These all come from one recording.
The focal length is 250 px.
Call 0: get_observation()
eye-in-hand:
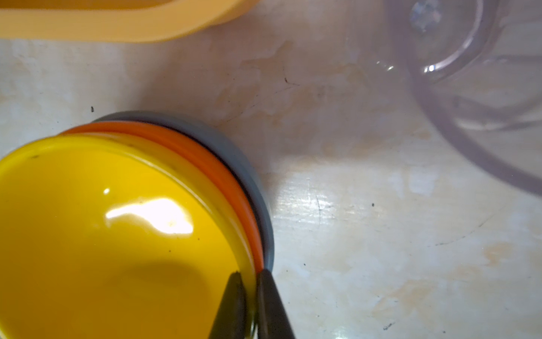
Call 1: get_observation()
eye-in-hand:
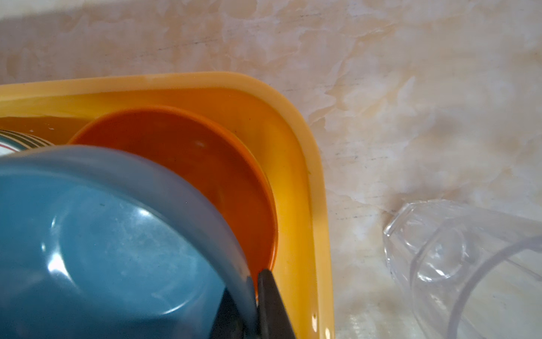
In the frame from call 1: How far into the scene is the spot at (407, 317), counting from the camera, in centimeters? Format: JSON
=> {"result_cm": 20.5}
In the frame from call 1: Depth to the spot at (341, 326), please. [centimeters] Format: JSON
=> {"result_cm": 20.8}
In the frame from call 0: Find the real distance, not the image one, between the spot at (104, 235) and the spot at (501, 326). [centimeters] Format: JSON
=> {"result_cm": 23.0}
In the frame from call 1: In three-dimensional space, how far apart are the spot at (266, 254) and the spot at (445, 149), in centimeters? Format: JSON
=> {"result_cm": 14.9}
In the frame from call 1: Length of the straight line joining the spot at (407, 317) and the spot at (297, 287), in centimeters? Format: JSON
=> {"result_cm": 8.2}
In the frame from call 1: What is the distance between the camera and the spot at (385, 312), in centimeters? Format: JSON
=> {"result_cm": 20.5}
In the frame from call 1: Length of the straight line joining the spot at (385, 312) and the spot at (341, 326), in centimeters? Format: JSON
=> {"result_cm": 3.4}
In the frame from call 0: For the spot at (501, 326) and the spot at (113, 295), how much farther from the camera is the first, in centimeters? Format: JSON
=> {"result_cm": 3.8}
